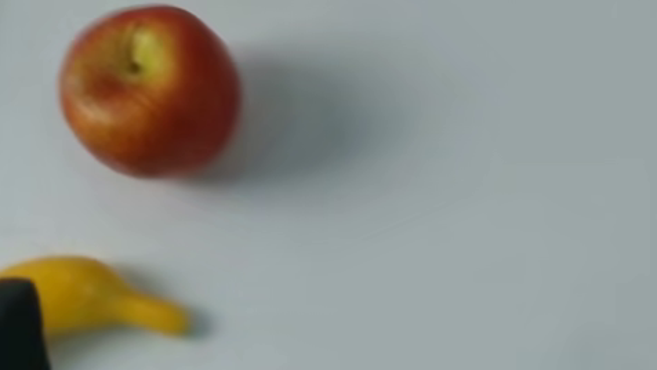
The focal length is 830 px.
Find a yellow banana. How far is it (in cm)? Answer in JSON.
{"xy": [83, 294], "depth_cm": 37.9}
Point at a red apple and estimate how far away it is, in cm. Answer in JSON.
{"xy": [151, 84], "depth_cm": 37.2}
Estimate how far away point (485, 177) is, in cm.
40.6
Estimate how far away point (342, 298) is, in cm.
39.0
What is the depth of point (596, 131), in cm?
40.9
